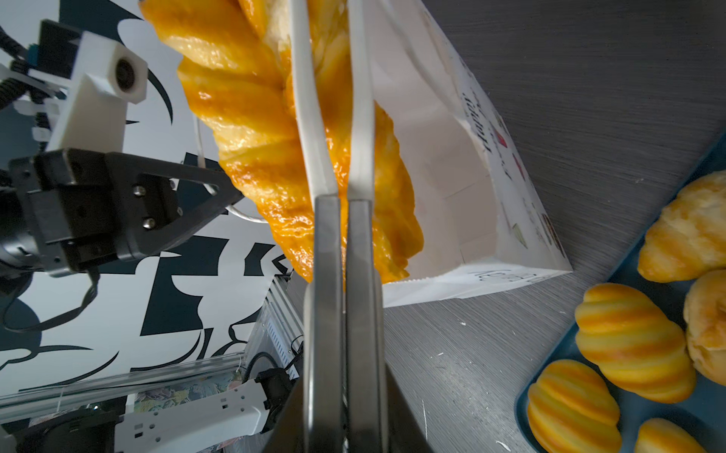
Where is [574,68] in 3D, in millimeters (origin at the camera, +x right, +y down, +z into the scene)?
(274, -182, 305)

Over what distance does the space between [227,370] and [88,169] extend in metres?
0.799

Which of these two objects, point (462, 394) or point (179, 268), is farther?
point (179, 268)

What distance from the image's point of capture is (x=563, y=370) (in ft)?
0.856

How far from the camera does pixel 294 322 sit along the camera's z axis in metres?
0.650

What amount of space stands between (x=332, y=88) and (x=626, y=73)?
0.370 meters

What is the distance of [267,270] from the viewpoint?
0.727m

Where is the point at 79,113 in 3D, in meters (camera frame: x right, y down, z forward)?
(-0.173, -0.071, 0.164)

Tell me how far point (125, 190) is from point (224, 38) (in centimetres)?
13.4

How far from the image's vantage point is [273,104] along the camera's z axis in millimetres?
104

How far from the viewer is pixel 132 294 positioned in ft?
1.791

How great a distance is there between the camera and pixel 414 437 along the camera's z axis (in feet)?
0.201

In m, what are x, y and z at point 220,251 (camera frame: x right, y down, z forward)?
(-0.306, 0.050, 0.617)

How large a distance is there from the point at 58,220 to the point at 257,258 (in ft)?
1.823

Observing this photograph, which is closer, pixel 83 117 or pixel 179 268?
pixel 83 117

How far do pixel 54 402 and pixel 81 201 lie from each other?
0.700 metres

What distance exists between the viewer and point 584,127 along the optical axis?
29.2 centimetres

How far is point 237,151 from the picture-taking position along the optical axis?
0.110 metres

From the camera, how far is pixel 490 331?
336 millimetres

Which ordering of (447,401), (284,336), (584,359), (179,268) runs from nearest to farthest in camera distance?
(584,359) → (447,401) → (179,268) → (284,336)

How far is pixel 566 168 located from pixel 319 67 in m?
0.338

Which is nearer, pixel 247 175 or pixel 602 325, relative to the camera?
pixel 247 175

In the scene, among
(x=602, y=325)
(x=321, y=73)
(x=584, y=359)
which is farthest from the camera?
(x=584, y=359)
